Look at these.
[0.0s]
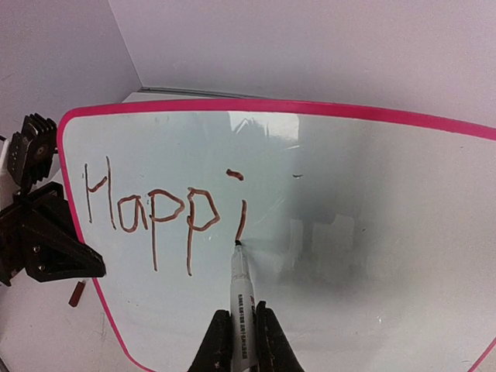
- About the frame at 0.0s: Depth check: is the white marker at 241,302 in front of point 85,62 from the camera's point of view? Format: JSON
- {"answer": true}
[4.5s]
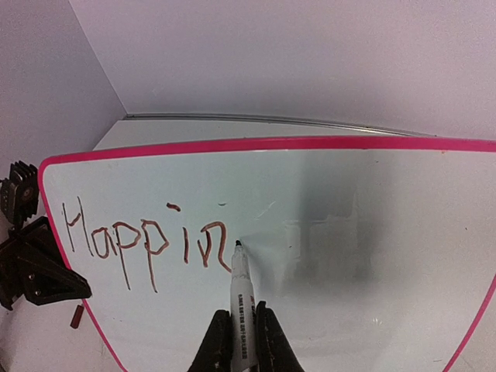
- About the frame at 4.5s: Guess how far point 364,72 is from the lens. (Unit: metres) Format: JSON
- {"answer_m": 0.431}
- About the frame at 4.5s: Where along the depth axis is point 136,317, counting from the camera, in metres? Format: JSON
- {"answer_m": 0.203}
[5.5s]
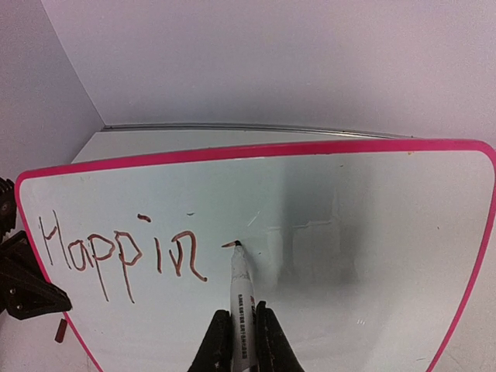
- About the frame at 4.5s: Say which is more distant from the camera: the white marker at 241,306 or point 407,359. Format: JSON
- {"answer": "point 407,359"}
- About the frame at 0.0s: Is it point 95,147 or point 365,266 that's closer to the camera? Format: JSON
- {"answer": "point 365,266"}
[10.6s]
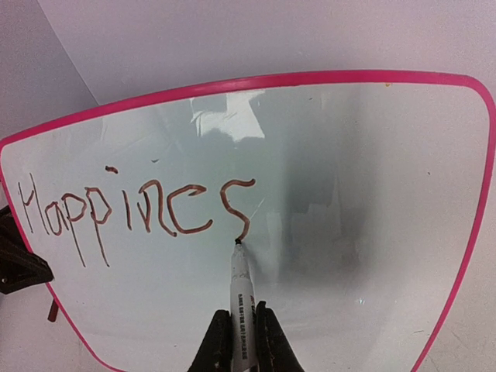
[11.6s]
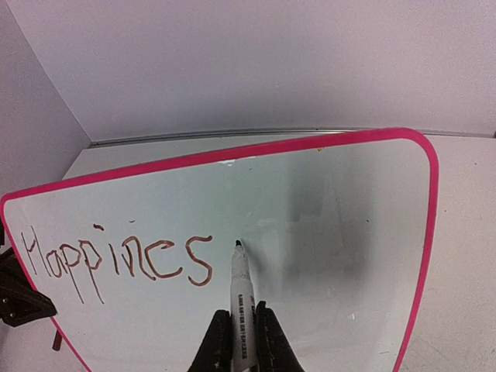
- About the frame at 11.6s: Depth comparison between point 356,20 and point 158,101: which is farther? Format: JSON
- {"answer": "point 158,101"}
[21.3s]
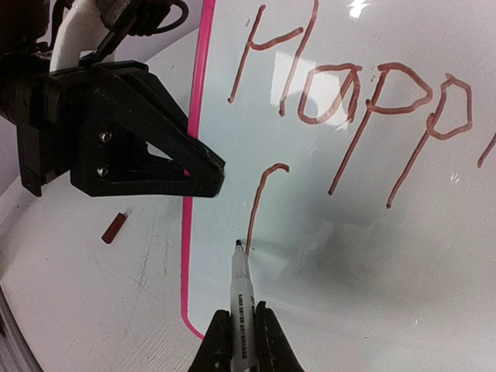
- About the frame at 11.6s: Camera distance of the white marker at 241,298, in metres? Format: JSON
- {"answer_m": 0.097}
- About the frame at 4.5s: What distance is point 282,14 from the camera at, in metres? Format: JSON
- {"answer_m": 0.404}
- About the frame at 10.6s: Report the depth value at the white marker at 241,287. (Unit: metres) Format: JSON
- {"answer_m": 0.103}
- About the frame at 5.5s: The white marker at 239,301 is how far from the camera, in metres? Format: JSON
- {"answer_m": 0.095}
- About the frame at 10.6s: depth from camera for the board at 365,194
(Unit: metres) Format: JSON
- {"answer_m": 0.123}
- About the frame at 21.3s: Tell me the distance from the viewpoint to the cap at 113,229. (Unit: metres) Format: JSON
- {"answer_m": 0.304}
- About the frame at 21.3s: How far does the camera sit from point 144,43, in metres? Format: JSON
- {"answer_m": 0.539}
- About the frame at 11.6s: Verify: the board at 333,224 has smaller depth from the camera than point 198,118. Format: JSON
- {"answer": true}
